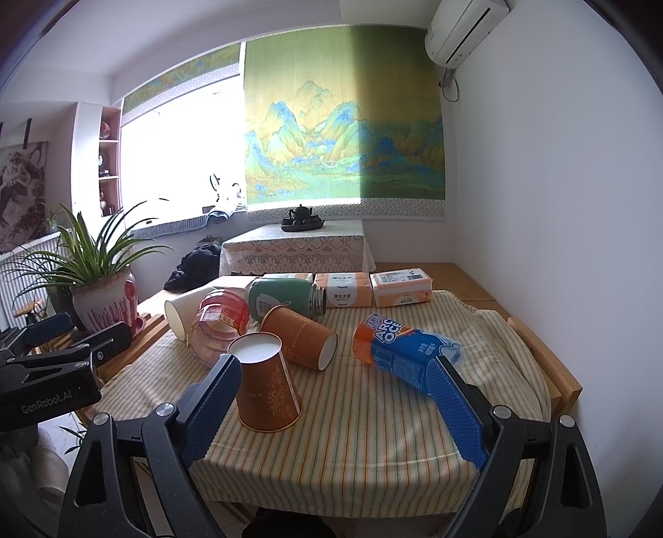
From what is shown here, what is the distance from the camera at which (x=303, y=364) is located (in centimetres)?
30.9

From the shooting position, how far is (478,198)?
4.294 feet

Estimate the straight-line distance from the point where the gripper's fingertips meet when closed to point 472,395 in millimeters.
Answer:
71

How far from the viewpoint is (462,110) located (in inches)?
49.25

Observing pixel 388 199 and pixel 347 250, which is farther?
pixel 388 199

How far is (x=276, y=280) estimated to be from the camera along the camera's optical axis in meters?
0.428

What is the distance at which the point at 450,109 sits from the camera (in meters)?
1.398

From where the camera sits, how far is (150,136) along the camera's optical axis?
202.9cm

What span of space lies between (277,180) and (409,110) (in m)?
1.105

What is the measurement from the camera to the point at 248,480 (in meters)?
0.176

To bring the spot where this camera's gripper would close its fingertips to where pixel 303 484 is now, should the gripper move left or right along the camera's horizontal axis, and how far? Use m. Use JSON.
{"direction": "left", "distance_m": 0.027}

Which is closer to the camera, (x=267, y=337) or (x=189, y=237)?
(x=267, y=337)

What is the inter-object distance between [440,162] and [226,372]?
192.3 centimetres

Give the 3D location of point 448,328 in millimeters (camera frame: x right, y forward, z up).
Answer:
(185, 380, -68)

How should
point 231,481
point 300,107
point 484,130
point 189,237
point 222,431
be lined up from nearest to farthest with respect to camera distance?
point 231,481 < point 222,431 < point 484,130 < point 300,107 < point 189,237

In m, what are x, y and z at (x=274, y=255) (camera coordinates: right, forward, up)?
(-0.286, 1.203, 0.147)

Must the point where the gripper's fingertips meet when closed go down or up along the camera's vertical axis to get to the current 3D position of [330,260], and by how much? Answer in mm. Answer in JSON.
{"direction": "up", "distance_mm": 159}

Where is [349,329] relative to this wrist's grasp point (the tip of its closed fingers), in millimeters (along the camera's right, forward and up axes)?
(24, 288, -34)

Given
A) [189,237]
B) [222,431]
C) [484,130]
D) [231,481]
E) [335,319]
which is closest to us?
[231,481]

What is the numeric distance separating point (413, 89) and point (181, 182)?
7.968 ft

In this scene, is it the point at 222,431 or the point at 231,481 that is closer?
the point at 231,481

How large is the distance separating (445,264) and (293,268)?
1.202 m

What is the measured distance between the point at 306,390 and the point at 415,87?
6.605ft

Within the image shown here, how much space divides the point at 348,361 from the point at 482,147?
4.815 ft

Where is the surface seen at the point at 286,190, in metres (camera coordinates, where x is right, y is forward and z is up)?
(-0.341, 1.760, 0.703)

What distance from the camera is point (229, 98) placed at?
1888 mm

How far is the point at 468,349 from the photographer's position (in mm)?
326
